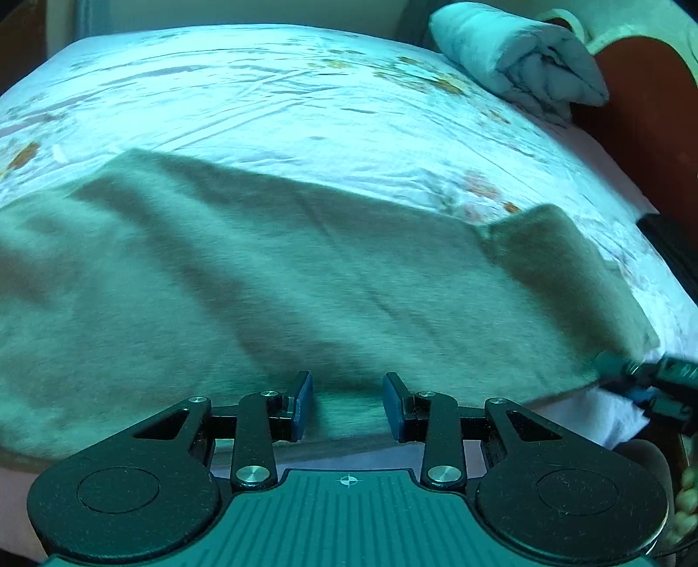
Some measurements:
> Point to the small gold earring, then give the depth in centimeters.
I don't see a small gold earring.
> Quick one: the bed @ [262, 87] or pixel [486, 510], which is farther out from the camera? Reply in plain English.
The bed @ [262, 87] is farther.
